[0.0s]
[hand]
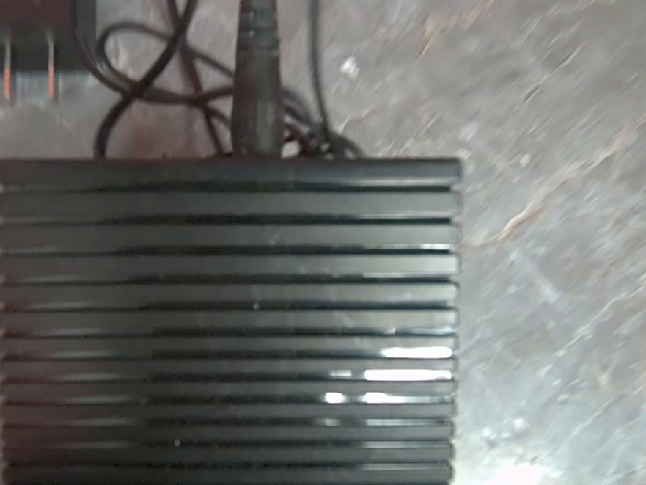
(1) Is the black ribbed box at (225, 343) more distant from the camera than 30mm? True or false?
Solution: True.
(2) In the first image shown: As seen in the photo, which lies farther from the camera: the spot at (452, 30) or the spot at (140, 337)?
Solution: spot at (452, 30)
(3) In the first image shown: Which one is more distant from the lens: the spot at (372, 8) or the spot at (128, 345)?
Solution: spot at (372, 8)
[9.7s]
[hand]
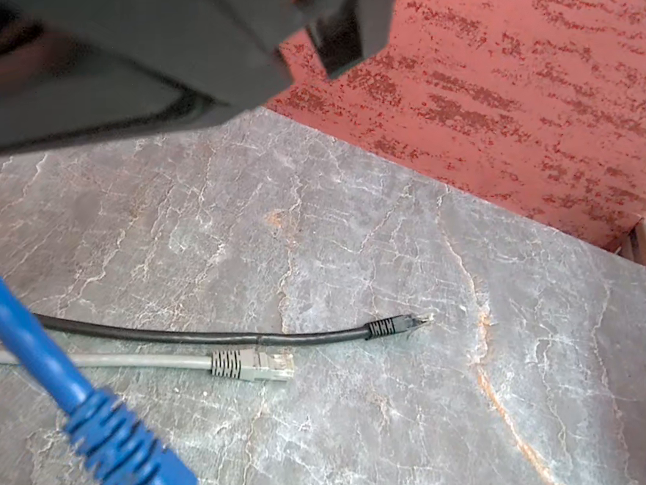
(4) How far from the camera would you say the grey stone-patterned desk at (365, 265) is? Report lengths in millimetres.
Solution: 350
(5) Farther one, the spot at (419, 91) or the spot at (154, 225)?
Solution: spot at (419, 91)
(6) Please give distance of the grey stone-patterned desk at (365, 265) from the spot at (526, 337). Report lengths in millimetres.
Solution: 107
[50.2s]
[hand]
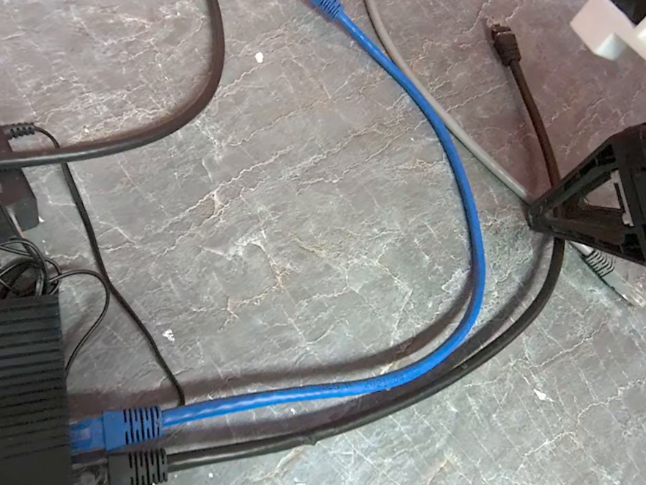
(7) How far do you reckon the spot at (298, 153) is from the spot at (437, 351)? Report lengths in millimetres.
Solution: 129
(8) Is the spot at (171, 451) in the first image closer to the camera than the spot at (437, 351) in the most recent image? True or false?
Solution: True.
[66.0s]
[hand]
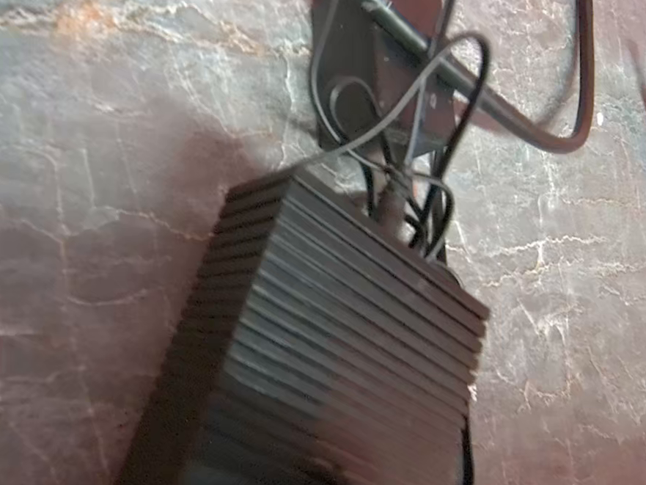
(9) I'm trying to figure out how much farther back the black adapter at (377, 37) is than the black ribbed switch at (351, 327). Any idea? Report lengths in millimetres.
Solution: 41
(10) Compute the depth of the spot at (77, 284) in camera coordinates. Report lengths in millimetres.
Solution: 101
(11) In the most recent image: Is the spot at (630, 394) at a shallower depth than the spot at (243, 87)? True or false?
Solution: False.
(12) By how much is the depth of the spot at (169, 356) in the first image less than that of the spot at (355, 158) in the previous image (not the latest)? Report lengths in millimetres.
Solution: 251
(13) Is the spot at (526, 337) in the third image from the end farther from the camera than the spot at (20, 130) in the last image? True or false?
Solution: True.
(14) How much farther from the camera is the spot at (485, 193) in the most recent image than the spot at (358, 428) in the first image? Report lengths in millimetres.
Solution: 143
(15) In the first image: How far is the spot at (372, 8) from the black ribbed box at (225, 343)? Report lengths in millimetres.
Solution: 152
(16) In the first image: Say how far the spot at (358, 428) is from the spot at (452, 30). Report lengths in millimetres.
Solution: 158
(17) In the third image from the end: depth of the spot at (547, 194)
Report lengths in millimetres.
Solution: 514
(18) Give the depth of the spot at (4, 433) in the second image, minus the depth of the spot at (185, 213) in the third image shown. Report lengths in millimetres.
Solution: -55
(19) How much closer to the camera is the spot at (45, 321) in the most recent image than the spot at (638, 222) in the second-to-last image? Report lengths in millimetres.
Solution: 189
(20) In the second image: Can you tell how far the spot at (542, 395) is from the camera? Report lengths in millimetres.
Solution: 311
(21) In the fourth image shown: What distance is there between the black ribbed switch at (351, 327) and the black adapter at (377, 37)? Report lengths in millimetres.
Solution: 82
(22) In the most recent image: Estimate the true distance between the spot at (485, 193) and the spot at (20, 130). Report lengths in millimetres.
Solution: 173
